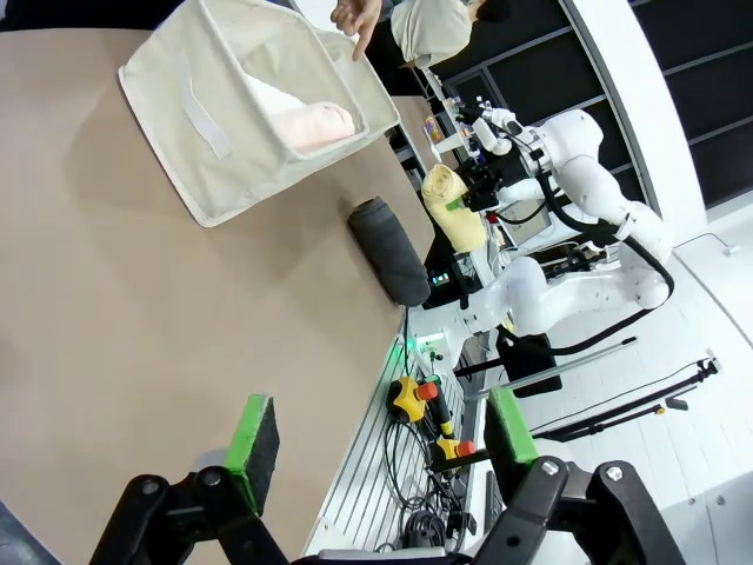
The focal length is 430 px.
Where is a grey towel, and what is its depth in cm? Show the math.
Pixel: (391, 250)
Endpoints: (361, 203), (420, 304)
Size in the image = √((420 - 361)² + (304 - 203)²) = 117 px
Physical size ≈ 20.9 cm
Distance from the camera = focal length · physical size / size in the image = 430 · 20.9 / 117 = 76.8 cm
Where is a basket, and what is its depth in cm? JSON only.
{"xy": [201, 118], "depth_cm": 36.3}
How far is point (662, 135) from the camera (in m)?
3.44
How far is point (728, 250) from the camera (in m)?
2.98
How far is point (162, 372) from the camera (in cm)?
31.9
